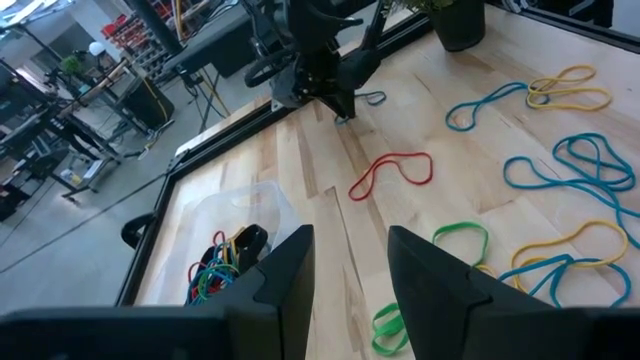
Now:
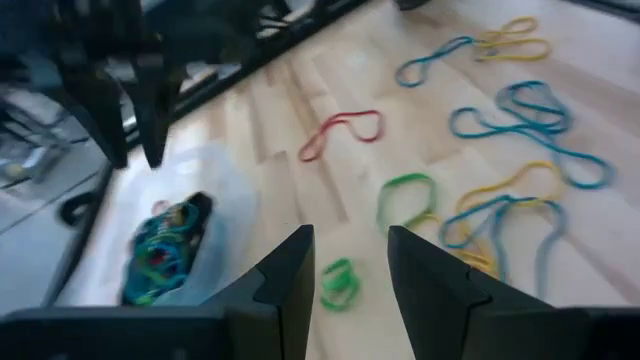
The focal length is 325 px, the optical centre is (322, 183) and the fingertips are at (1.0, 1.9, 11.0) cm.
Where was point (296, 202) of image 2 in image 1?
[347, 240]
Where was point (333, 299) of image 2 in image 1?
[384, 344]
